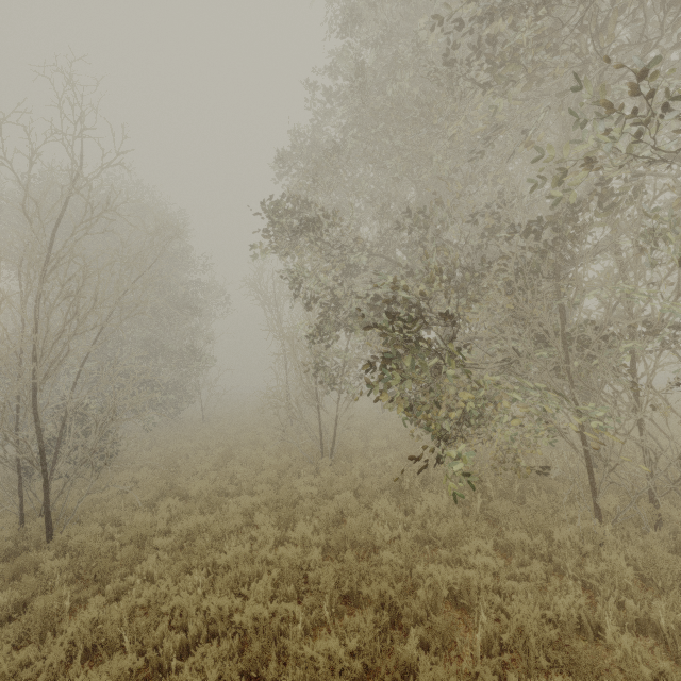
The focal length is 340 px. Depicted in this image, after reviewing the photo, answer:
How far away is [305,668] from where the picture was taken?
4086 mm

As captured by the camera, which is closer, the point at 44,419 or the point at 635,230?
the point at 635,230

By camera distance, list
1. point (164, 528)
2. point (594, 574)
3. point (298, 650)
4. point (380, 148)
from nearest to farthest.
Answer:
point (298, 650) → point (594, 574) → point (164, 528) → point (380, 148)

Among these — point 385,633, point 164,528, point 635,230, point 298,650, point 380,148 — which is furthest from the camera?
point 380,148

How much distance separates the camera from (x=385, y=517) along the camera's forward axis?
23.4 ft

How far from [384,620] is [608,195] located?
24.1 ft

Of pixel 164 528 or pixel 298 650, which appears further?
pixel 164 528

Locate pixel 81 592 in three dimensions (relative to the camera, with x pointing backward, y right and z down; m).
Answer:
(-6.03, -4.59, 4.45)

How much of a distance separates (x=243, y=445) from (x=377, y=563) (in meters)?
10.5

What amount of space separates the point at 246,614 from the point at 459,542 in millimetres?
3758

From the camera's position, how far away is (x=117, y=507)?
972cm

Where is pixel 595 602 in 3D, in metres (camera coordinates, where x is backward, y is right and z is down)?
(-4.86, 3.64, 3.75)

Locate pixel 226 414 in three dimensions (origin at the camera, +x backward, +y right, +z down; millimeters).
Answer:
(-24188, -8125, 5253)

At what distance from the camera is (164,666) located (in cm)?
437

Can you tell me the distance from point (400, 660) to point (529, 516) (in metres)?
4.20

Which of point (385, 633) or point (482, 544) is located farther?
point (482, 544)

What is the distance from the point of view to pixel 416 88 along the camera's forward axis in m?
9.16

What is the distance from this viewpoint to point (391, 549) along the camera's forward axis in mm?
6137

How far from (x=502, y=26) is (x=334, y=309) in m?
6.32

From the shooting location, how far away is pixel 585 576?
16.9ft

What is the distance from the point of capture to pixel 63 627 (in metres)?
5.19

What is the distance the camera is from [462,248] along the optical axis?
7812 mm

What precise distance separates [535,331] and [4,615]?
1047 centimetres
